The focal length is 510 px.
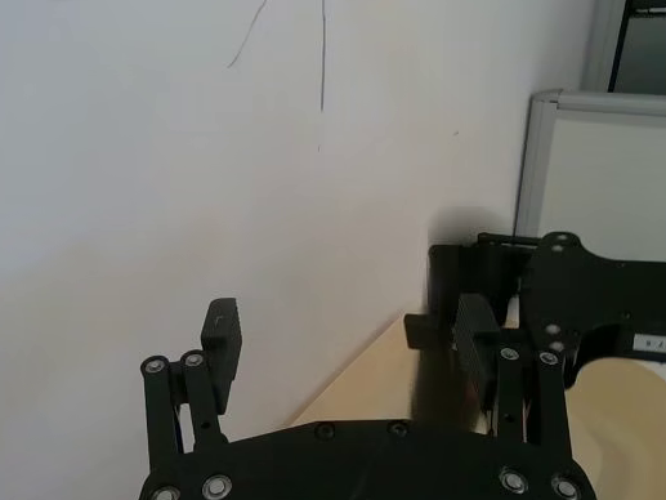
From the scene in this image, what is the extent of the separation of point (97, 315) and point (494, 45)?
506mm

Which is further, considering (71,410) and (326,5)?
(326,5)

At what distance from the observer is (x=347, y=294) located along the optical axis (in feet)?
1.45

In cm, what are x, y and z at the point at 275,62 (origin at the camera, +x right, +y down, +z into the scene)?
(-3.3, -10.6, 29.1)

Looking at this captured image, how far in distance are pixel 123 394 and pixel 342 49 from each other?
251 mm

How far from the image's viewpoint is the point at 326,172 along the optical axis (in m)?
0.37

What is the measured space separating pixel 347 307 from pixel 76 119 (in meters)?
0.29

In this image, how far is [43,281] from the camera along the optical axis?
0.710ft

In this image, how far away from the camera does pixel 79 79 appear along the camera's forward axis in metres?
0.20

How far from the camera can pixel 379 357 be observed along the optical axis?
1.608 ft

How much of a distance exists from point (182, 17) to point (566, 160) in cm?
68.4

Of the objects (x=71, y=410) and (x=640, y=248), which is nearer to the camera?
(x=71, y=410)

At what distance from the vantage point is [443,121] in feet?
1.68

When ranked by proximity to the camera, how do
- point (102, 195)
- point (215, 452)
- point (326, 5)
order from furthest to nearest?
point (326, 5), point (102, 195), point (215, 452)

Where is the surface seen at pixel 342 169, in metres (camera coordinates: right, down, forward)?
(0.007, -0.060, 0.384)

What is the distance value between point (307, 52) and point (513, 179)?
1.867 feet

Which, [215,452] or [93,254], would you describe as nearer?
[215,452]

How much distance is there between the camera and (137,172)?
237 millimetres

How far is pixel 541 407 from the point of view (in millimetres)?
135

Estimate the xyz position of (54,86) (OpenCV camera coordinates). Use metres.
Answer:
(-0.107, -0.063, 0.196)

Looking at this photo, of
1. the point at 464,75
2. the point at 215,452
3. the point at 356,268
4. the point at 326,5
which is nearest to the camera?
the point at 215,452

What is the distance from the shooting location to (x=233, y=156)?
28.6 cm

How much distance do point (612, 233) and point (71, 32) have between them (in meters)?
0.79
